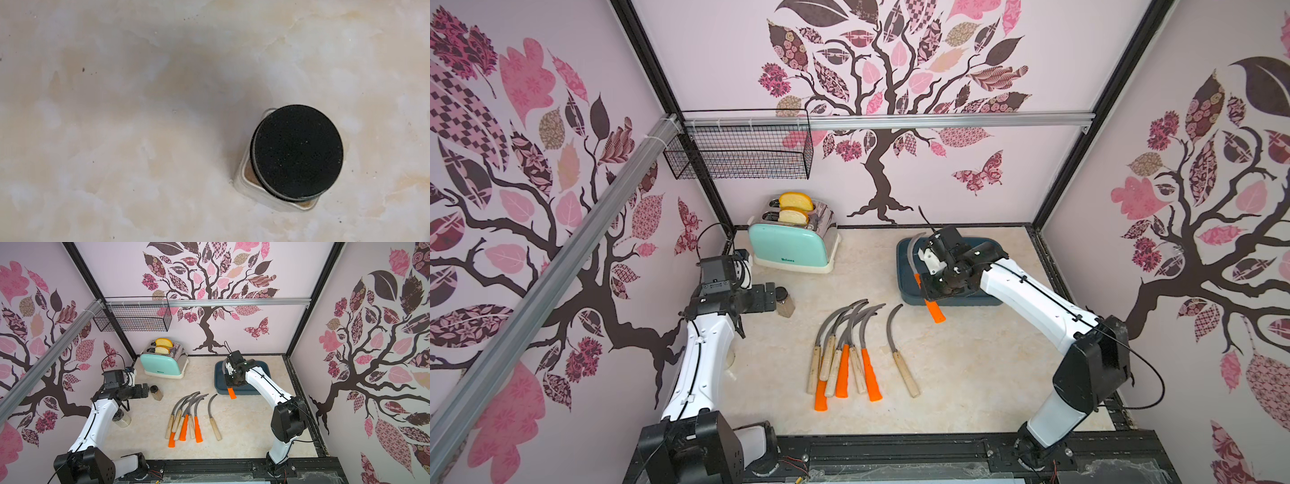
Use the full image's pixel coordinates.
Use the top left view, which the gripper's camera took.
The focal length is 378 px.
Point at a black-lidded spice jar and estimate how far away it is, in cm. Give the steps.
Position in the image: (297, 150)
Endpoints: (251, 138), (336, 178)
Apparent size = sqrt((336 - 251)^2 + (178 - 138)^2) = 94 px
Actual size ≈ 4.2 cm
Depth = focal length * actual size / apparent size = 378 * 4.2 / 94 = 16.9 cm
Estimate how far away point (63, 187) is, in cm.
26.8
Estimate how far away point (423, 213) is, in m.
0.27
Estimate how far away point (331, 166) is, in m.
0.17
